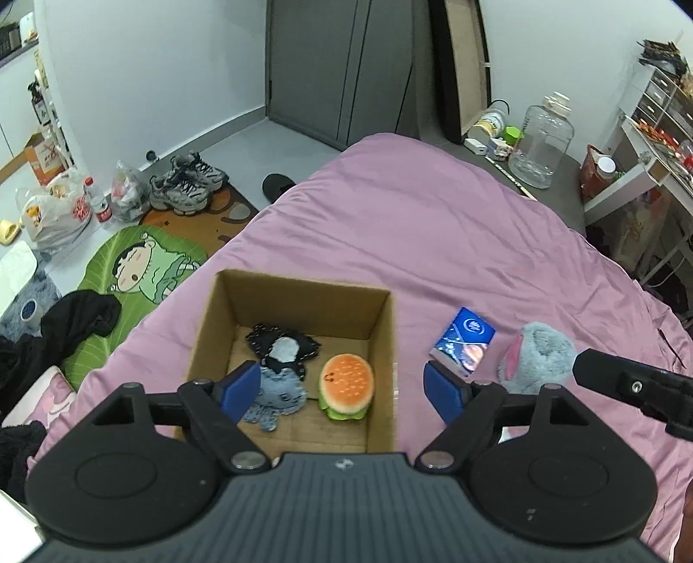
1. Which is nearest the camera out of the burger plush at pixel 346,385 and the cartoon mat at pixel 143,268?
the burger plush
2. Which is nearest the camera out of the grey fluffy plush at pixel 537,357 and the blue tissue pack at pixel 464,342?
the grey fluffy plush
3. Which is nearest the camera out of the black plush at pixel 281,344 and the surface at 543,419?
the surface at 543,419
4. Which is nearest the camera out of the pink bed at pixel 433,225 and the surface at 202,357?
the surface at 202,357
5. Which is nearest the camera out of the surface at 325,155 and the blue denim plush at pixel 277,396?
the blue denim plush at pixel 277,396
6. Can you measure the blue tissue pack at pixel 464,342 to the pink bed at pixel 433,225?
187 millimetres
